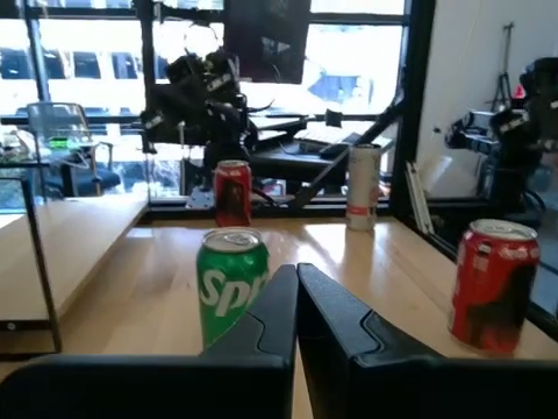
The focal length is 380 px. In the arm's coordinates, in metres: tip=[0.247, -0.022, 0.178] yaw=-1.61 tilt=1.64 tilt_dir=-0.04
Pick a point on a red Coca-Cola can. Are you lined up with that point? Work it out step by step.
Red Coca-Cola can: at (500, 250)
Where the gripper would land, going straight down: below the image
Offset right in the image ≈ 0.210 m
Offset up in the image ≈ 0.215 m
Image right, in the arm's axes = (cos(yaw), sin(yaw)) = (cos(-1.61), sin(-1.61)) = (-0.039, -0.999)
Image up, in the arm's axes = (-sin(yaw), cos(yaw)) = (0.999, -0.039)
Move = offset right × image right + offset up × image up = 0.210 × (-0.039, -0.999) + 0.215 × (0.999, -0.039) = (0.207, -0.218) m
New position = tip + move = (0.247, -0.022) + (0.207, -0.218) = (0.454, -0.240) m
Distance to move = √(0.207² + (-0.218)²) = 0.301 m
Lined up (within 0.02 m)? 0.301 ≥ 0.02, so no
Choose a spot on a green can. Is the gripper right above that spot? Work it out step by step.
Green can: at (234, 254)
Where the gripper would land, going straight down: below the image
Offset right in the image ≈ -0.026 m
Offset up in the image ≈ 0.155 m
Image right, in the arm's axes = (cos(yaw), sin(yaw)) = (cos(-1.61), sin(-1.61)) = (-0.039, -0.999)
Image up, in the arm's axes = (-sin(yaw), cos(yaw)) = (0.999, -0.039)
Move = offset right × image right + offset up × image up = -0.026 × (-0.039, -0.999) + 0.155 × (0.999, -0.039) = (0.156, 0.020) m
New position = tip + move = (0.247, -0.022) + (0.156, 0.020) = (0.403, -0.002) m
Distance to move = √(0.156² + 0.020²) = 0.157 m
Lined up (within 0.02 m)? 0.157 ≥ 0.02, so no
